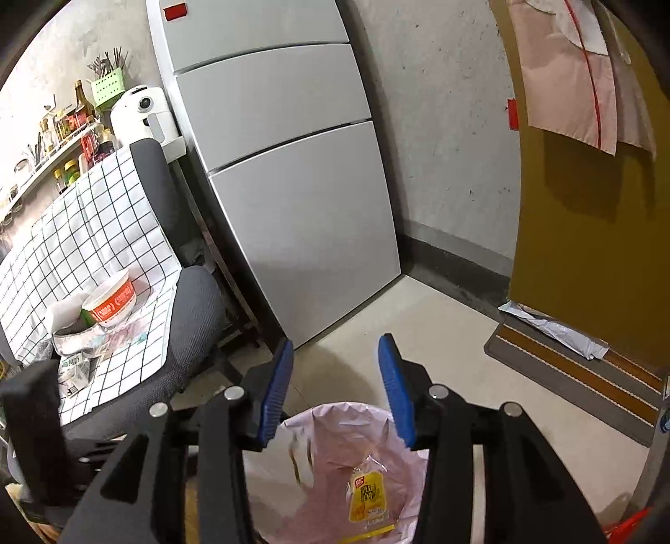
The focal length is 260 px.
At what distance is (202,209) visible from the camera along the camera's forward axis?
66.8 cm

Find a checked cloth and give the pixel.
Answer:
(96, 234)

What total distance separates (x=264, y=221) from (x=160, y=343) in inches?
16.03

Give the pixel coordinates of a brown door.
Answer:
(586, 250)

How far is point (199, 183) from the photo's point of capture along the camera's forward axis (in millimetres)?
613

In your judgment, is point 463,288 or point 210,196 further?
point 463,288

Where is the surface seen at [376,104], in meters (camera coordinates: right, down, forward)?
(0.140, -0.591, 0.703)

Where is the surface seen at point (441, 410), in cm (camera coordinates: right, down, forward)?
(3.3, 4.0, 6.8)

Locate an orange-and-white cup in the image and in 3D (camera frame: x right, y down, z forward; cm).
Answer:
(112,301), at (-44.4, 3.9, 37.3)

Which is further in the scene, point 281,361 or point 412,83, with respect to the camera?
point 412,83

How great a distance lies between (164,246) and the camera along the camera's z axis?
0.497 meters

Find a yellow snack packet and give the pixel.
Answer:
(369, 498)

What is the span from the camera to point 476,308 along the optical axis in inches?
31.07

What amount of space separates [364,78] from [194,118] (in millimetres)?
573

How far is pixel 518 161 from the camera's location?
46.9 centimetres

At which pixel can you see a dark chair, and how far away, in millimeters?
(196,309), 325 millimeters

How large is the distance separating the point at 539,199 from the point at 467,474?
612 millimetres

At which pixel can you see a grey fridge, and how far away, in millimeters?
[284,167], 582 millimeters

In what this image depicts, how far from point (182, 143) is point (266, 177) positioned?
0.274m

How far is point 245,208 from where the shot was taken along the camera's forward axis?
56.8 centimetres

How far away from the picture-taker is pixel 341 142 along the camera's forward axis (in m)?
0.640

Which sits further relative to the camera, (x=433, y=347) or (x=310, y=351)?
(x=310, y=351)

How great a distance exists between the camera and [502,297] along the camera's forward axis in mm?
731
